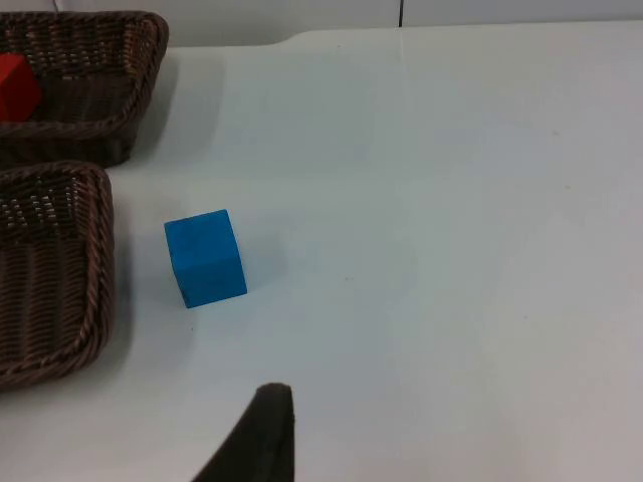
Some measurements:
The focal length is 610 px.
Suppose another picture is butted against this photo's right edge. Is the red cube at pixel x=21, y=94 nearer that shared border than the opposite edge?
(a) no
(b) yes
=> a
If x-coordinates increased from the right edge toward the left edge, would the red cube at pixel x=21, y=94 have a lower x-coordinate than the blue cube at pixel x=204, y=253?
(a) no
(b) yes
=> a
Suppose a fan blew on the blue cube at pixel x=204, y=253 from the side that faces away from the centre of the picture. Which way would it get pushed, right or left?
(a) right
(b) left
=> a
